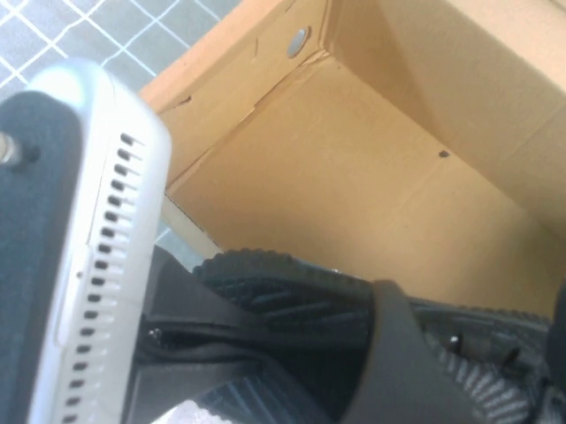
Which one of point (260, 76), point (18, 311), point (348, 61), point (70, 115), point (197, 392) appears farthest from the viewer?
point (348, 61)

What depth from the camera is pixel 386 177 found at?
437mm

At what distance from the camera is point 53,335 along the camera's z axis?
12.6 cm

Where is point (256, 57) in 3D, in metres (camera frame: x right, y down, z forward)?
(-0.014, -0.114, 0.381)

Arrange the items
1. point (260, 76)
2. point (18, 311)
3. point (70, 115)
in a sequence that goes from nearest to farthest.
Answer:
point (70, 115) < point (18, 311) < point (260, 76)

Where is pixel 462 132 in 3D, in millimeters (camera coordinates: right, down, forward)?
(145, -66, 415)

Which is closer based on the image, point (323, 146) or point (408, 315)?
point (408, 315)

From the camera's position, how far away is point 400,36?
0.39 m

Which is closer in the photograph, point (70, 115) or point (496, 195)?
point (70, 115)

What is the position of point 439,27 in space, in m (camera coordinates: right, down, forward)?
(0.109, -0.126, 0.355)

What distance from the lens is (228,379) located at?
195 mm

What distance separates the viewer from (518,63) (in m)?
0.33

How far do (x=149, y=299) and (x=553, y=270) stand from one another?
1.174ft

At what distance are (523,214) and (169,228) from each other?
282 mm

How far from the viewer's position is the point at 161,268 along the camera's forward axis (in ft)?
0.57

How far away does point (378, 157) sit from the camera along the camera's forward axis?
1.448ft

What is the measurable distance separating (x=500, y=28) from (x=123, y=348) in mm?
300

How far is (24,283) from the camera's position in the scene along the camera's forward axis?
0.12m

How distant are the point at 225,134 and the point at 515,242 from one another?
24.7 centimetres

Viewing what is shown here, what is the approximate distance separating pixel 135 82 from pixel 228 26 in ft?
0.48

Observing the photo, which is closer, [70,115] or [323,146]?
[70,115]

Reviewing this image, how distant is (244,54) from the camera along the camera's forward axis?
362mm

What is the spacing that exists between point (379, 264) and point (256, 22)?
0.20 meters
